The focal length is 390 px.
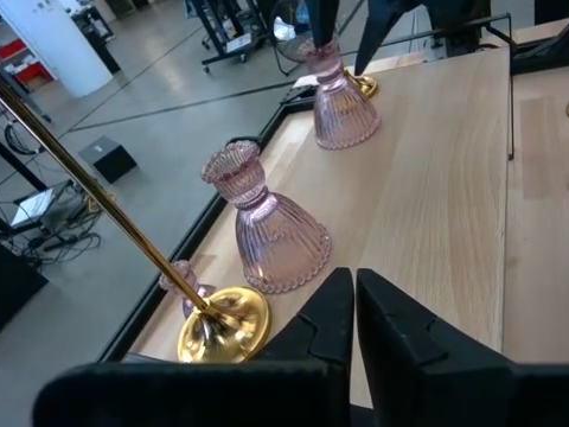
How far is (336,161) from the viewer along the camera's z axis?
14.05 inches

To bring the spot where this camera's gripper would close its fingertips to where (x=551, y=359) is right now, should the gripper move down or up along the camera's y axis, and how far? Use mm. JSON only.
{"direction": "down", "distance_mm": 99}

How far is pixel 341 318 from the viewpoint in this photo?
0.073 metres

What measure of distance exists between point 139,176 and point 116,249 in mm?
874

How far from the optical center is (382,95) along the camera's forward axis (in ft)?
1.367

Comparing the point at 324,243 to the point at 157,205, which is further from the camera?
the point at 157,205

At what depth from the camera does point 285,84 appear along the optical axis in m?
3.412

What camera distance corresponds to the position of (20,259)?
254.9cm

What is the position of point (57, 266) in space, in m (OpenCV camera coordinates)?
(-1.540, 0.361, 2.744)

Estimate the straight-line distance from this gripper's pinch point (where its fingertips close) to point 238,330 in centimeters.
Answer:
15.2

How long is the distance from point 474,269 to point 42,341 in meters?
2.534

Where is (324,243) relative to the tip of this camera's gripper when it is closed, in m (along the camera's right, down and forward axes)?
(0.009, 0.001, 0.165)

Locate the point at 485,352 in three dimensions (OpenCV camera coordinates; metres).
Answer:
(0.032, 0.023, 0.059)

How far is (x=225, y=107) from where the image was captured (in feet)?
11.832

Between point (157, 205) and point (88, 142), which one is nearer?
point (157, 205)

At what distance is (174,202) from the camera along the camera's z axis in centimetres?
271.2

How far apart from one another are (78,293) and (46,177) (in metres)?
1.798

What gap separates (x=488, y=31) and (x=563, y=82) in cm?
15.8

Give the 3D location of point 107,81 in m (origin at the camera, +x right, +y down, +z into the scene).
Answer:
(-2.303, -1.730, 5.232)

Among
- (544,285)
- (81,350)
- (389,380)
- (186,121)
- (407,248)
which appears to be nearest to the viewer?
(389,380)

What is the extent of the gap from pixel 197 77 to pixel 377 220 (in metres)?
4.643

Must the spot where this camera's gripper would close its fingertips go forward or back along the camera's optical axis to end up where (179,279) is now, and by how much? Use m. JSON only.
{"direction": "forward", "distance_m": 0.116}

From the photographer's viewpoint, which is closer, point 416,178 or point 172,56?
point 416,178

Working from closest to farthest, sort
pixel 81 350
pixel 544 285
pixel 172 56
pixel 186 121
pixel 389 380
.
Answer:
pixel 389 380 < pixel 544 285 < pixel 81 350 < pixel 186 121 < pixel 172 56

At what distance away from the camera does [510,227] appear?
39.7 cm

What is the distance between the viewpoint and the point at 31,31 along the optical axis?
4606 millimetres

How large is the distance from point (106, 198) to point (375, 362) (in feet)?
0.510
